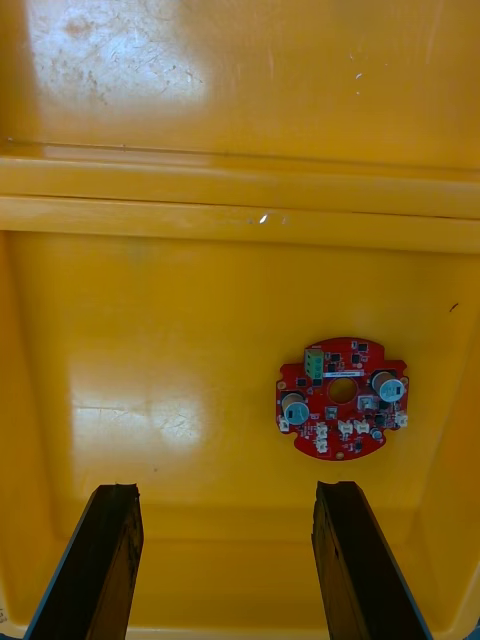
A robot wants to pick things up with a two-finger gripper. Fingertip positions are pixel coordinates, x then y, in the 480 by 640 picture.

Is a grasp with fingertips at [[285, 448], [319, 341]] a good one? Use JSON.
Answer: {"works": true}

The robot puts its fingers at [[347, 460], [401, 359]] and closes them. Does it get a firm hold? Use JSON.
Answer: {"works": true}

